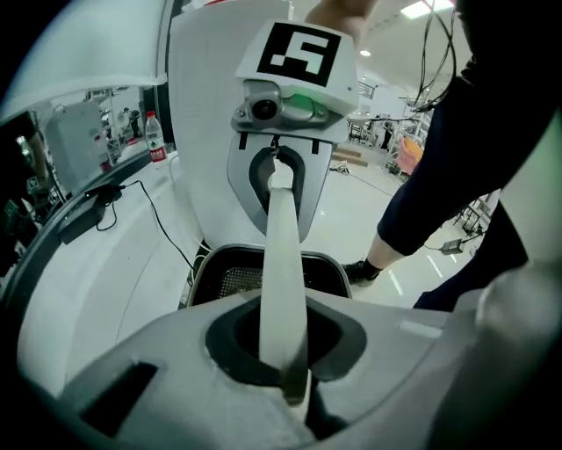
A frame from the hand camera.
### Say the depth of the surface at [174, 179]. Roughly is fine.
~32 centimetres

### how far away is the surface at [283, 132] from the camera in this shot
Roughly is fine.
~10 centimetres

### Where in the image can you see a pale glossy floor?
[350, 221]

